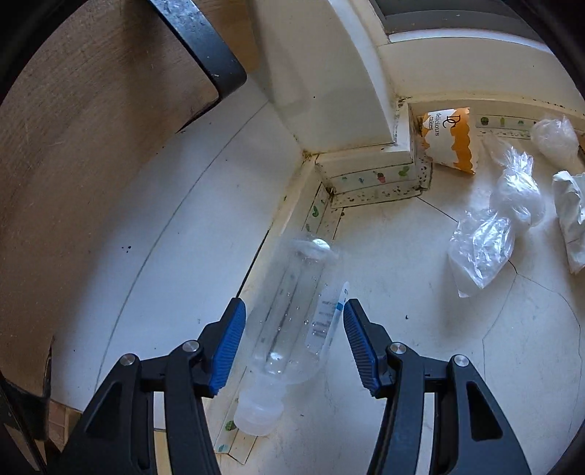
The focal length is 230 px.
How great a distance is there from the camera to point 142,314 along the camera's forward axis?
9.6 cm

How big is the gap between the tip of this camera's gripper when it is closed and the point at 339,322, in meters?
0.040

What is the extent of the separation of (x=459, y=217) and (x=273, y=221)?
144 mm

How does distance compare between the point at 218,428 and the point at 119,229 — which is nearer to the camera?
the point at 119,229

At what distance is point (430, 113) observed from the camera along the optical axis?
0.469ft

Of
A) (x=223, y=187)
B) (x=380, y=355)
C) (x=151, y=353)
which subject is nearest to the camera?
(x=380, y=355)

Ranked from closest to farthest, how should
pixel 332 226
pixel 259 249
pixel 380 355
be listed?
1. pixel 380 355
2. pixel 259 249
3. pixel 332 226

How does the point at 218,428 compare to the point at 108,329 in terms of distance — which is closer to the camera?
the point at 108,329

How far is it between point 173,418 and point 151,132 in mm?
101

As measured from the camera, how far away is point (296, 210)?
179 mm

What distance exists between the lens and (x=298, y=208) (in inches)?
7.11

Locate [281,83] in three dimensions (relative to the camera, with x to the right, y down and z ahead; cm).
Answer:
(-0.7, -11.9, 13.3)

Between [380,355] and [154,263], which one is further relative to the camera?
[154,263]

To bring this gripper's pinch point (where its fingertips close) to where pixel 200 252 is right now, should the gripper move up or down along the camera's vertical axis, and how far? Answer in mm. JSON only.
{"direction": "up", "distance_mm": 32}

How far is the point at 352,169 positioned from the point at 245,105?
99 millimetres

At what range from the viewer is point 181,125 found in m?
0.080

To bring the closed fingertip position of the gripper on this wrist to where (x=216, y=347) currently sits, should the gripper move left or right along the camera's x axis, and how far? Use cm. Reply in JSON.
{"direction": "left", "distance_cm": 2.8}

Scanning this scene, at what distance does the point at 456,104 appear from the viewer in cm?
15.0

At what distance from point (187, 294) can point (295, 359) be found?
82 mm

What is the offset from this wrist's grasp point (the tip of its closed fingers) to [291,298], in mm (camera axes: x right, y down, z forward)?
(1, 2, 29)

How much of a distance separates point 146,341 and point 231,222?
91 mm

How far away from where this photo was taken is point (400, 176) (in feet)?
0.518

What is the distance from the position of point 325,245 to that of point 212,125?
0.121 metres

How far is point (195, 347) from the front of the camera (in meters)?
0.074

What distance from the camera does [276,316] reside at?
154 mm

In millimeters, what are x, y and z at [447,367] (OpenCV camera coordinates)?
(59, 46, 62)

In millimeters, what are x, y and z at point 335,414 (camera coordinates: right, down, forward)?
(27, 103, 109)
